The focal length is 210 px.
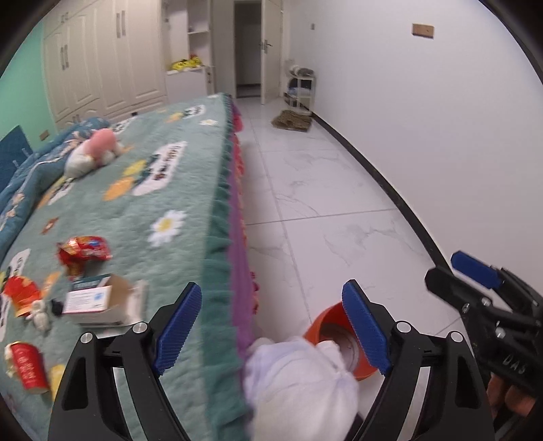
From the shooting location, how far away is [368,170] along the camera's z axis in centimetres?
145.6

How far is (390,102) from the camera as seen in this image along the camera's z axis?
98.8 centimetres

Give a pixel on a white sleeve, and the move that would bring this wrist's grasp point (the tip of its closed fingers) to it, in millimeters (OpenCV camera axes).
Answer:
(299, 377), offset (31, 120, 54)

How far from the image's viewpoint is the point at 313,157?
61.79 inches

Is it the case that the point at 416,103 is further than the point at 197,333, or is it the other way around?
the point at 416,103

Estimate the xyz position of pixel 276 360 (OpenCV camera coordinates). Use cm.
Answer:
(0.7, 14.7, 21.0)

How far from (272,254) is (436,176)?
0.965 metres

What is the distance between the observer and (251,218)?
3.584 feet

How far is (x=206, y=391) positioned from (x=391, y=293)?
2.951 ft

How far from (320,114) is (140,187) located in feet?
7.453

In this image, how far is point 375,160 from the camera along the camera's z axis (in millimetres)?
1340

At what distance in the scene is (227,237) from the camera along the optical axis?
0.334 metres

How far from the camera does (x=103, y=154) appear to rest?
1.710ft

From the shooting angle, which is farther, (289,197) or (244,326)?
(289,197)

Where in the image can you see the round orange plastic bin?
(324, 321)

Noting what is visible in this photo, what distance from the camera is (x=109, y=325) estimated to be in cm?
19.8

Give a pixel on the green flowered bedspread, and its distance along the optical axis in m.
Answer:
(153, 190), 0.401 m

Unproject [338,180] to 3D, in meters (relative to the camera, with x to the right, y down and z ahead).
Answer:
(0.465, -0.360, 1.359)

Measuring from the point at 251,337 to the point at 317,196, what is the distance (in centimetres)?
107.4

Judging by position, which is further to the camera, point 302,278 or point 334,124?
point 334,124

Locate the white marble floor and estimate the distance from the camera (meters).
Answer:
(339, 204), 1.195 meters
